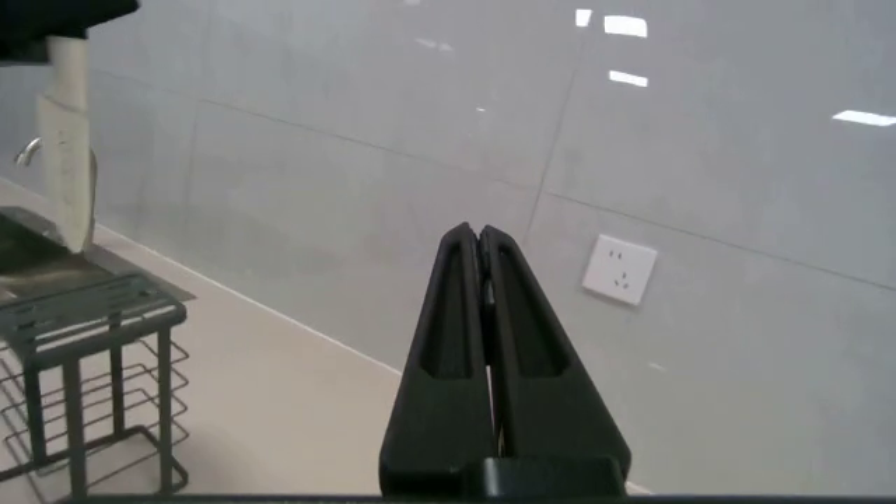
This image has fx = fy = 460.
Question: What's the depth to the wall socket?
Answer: About 0.678m from the camera.

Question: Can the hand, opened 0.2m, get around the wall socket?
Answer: Yes

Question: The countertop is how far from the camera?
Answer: 0.598m from the camera.

